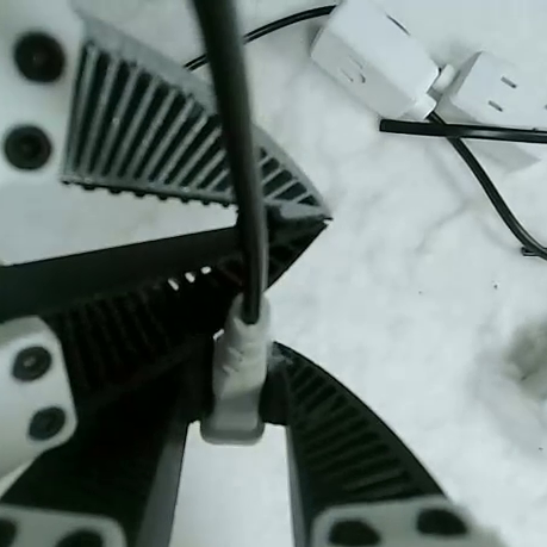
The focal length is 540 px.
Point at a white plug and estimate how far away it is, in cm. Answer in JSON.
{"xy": [231, 410], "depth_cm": 12.2}
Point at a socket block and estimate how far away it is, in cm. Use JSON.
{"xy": [372, 55], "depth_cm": 21.6}
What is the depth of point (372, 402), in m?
0.23
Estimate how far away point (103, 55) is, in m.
0.08
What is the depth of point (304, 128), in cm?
24.2
